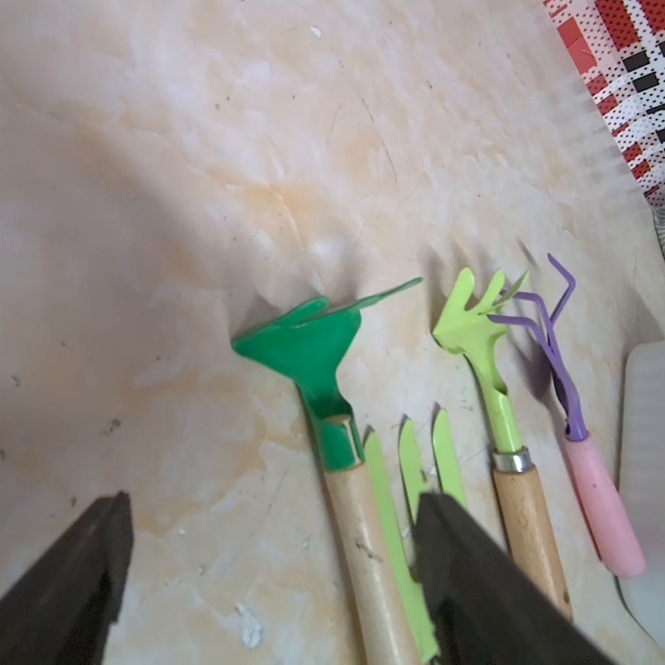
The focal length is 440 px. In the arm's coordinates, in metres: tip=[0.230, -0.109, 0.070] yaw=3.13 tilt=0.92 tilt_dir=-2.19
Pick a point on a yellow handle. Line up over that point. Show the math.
Yellow handle: pixel (379, 604)
Spot straight below the gripper: (155, 473)
Error right in the image ≈ 0.082 m
Error up in the image ≈ -0.048 m
Image right, in the arm's axes = (cos(yaw), sin(yaw)) = (cos(3.13), sin(3.13)) = (-1.000, 0.012)
Image up, in the arm's axes = (-sin(yaw), cos(yaw)) = (-0.012, -1.000)
Move = error right × image right + error up × image up = 0.082 × (-1.000, 0.012) + (-0.048) × (-0.012, -1.000) = (-0.081, 0.049) m
New position = tip + move = (0.230, -0.109) + (-0.081, 0.049) = (0.149, -0.060) m
Length of the move = √((-0.081)² + 0.049²) = 0.095 m
Lined up already (within 0.02 m)? 0.095 ≥ 0.02, so no
